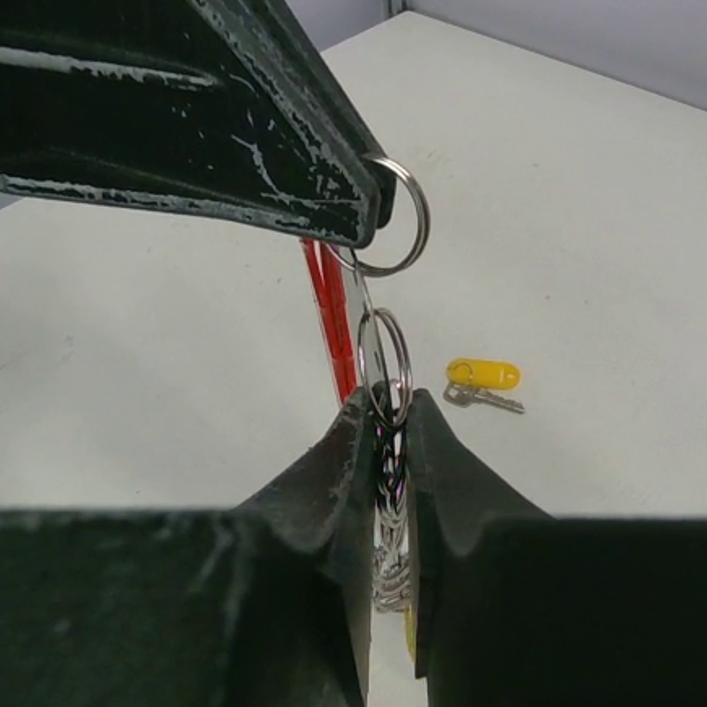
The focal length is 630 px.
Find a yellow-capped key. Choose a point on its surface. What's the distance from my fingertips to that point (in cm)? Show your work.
Where the fingertips would meet: pixel (392, 404), depth ≈ 14.9 cm
Yellow-capped key: pixel (491, 374), depth ≈ 42.1 cm
Forward = object depth − fingertip depth = 42.1 − 14.9 = 27.2 cm
Right of the fingertips ≈ 6.3 cm
Down from the fingertips ≈ 1.2 cm
Distance = √(forward² + right² + down²) = √(27.2² + 6.3² + 1.2²) = 27.9 cm
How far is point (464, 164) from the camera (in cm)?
59.0
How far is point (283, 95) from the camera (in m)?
0.104
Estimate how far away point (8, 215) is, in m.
0.597
